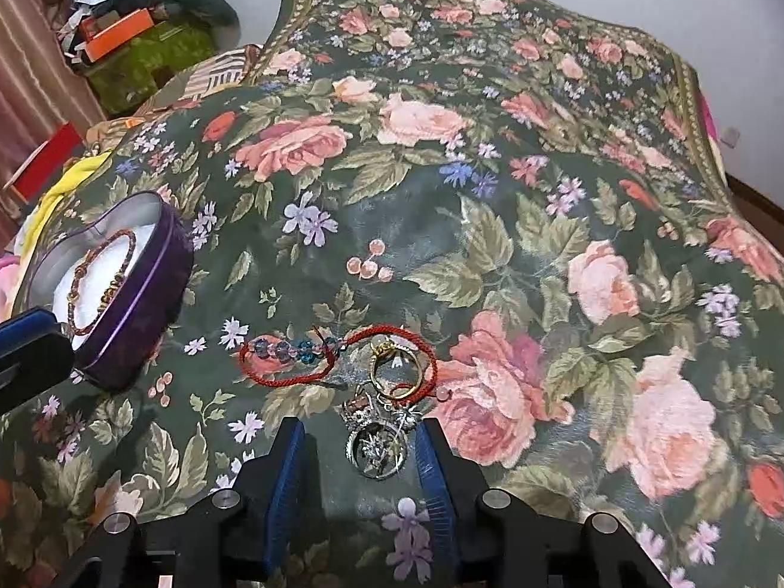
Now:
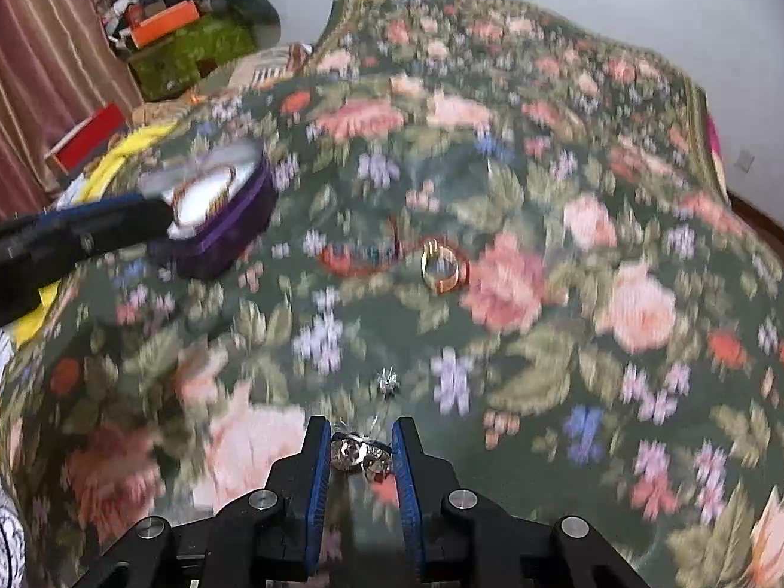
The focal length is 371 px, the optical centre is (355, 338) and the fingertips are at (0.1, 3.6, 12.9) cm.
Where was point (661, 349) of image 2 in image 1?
[689, 490]
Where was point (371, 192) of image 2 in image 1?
[300, 255]
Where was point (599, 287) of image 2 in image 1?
[616, 391]
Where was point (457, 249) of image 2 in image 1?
[419, 339]
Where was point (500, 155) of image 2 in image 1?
[478, 188]
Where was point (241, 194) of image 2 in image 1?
[141, 268]
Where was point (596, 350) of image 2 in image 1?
[604, 501]
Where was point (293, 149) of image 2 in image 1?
[209, 195]
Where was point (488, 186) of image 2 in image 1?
[462, 236]
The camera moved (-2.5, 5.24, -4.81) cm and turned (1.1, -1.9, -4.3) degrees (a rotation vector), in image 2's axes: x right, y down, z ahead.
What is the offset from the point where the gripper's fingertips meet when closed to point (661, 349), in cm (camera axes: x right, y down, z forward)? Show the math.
Match in image 1: (689, 490)
Lens distortion: too large to triangulate
Depth ~ 11.4 cm
Right of the camera ~ 12.6 cm
Down from the camera ~ 0.4 cm
From the fingertips = (right, down, depth) - fingertips = (12.6, 0.4, 11.4) - (0.1, 3.6, 12.9) = (12.5, -3.2, -1.5) cm
If I closed now, would that point be between the fingertips? no
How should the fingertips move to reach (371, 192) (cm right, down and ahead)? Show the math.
Match in image 1: (300, 255)
Lens distortion: too large to triangulate
Depth ~ 20.7 cm
Right of the camera ~ 0.9 cm
Down from the camera ~ -8.7 cm
From the fingertips = (right, down, depth) - fingertips = (0.9, -8.7, 20.7) - (0.1, 3.6, 12.9) = (0.8, -12.3, 7.8) cm
If I closed now, would that point be between the fingertips? no
